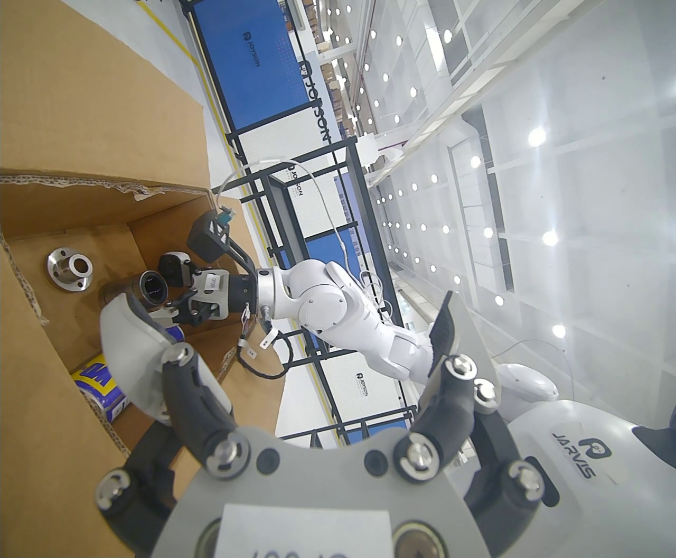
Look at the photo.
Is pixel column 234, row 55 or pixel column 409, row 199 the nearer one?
pixel column 234, row 55
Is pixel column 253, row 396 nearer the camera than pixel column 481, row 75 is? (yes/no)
yes
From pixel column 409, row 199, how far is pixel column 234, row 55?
15.3 ft
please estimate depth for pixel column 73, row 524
0.3 ft
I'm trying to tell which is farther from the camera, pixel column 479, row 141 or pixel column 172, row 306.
pixel column 479, row 141
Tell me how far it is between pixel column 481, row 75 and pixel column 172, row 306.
16.4 ft
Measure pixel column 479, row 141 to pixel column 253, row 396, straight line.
18.3 ft
